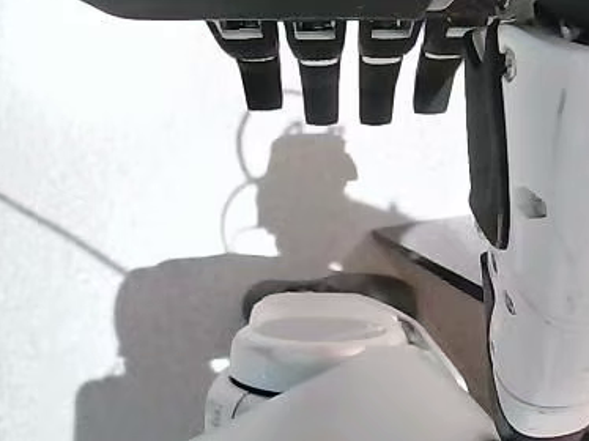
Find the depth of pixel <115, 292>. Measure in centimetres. 54.3 centimetres
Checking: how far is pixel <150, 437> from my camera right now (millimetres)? 544 millimetres
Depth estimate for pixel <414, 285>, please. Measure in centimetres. 54.4 centimetres
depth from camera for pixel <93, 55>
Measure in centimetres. 54.3 centimetres
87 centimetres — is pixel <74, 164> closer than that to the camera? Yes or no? yes
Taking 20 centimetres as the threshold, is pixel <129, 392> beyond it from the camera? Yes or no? yes
